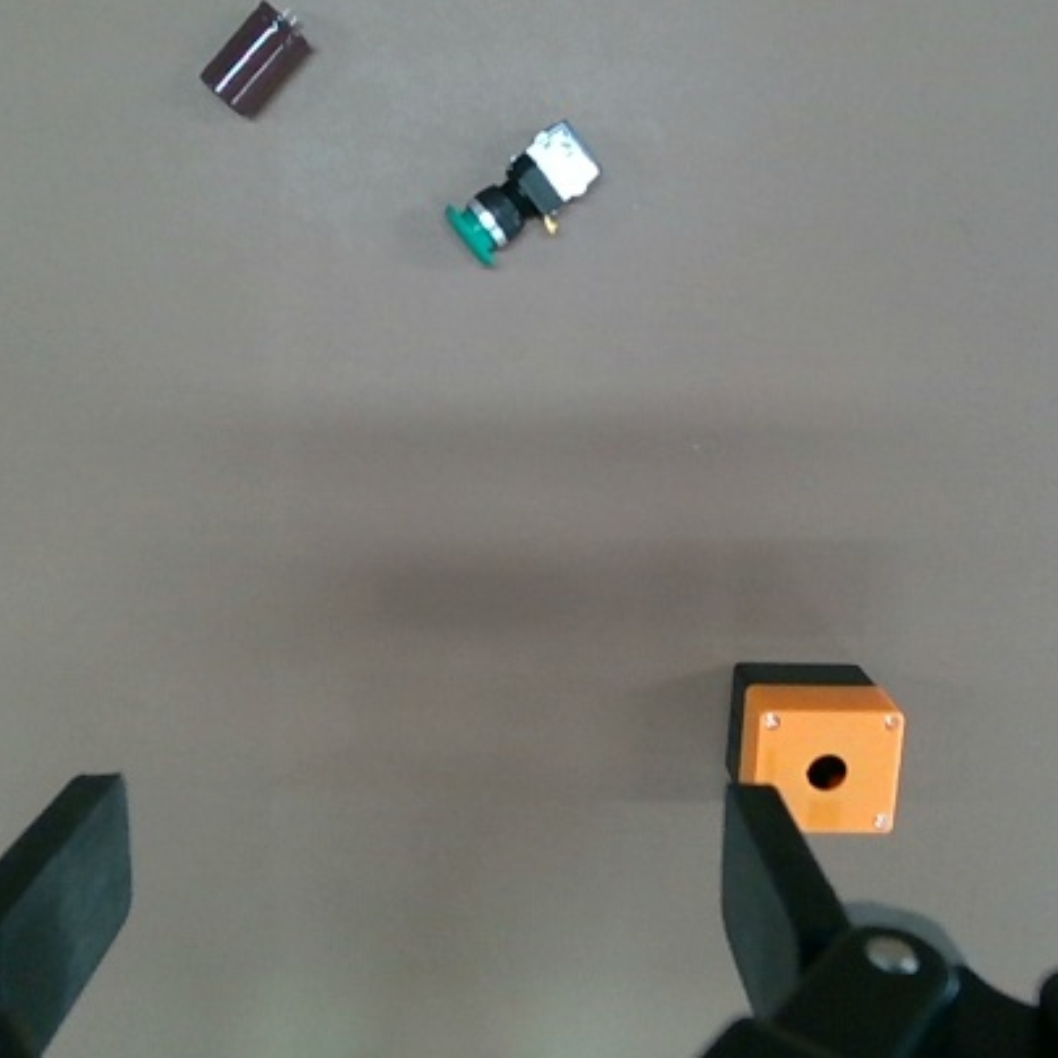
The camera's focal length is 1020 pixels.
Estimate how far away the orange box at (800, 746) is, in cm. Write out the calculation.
True size ≈ 8.8 cm
Endpoints: (732, 744), (899, 751)
Apparent size = sqrt((899 - 732)^2 + (751 - 744)^2) = 167 px
Distance from the camera = focal length * true size / apparent size = 1020 * 8.8 / 167 = 53.7 cm
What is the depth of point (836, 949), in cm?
10.8
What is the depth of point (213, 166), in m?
0.538
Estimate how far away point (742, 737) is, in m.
0.564
